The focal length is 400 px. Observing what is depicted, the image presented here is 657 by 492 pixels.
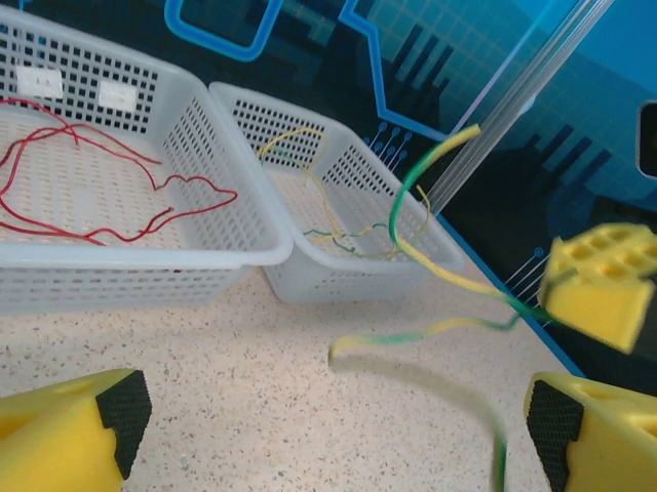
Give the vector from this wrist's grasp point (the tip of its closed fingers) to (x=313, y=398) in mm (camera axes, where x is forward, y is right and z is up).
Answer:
(272, -15, -106)

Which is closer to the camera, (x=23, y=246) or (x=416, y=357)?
(x=23, y=246)

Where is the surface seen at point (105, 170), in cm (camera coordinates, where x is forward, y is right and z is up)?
(44.1, -24.8, 8.3)

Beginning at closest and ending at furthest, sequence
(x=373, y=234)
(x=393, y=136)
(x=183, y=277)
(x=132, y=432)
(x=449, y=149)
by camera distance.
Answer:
(x=132, y=432), (x=183, y=277), (x=373, y=234), (x=393, y=136), (x=449, y=149)

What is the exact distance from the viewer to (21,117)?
17.08 inches

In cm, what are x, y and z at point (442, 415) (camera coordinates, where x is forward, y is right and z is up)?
(43.4, 12.5, -18.6)

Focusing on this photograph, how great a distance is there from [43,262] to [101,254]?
0.094ft

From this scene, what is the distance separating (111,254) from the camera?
0.782 feet

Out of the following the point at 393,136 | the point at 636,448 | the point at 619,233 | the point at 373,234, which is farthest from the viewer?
the point at 393,136

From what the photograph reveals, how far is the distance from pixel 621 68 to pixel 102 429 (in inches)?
35.43

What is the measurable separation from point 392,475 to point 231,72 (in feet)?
1.703

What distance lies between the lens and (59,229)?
0.348 metres

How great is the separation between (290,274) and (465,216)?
628 mm

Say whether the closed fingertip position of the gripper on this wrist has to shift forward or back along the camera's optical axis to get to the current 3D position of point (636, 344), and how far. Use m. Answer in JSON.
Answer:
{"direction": "forward", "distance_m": 0.086}

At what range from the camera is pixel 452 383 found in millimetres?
482

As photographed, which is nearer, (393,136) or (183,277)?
(183,277)

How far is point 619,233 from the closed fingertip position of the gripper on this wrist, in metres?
0.187

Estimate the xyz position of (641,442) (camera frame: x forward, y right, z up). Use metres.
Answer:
(0.061, 0.048, -0.031)

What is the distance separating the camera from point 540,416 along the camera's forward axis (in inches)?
3.47

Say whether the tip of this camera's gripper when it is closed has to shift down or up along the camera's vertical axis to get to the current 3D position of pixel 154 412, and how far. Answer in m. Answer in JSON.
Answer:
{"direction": "down", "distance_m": 0.086}

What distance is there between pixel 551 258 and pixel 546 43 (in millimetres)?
750

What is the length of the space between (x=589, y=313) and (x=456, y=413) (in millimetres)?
312

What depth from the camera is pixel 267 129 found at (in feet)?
2.001

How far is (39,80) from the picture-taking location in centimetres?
43.2

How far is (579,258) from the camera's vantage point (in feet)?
0.657

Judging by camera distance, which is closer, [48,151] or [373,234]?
[48,151]

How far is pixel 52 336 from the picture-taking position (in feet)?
0.950
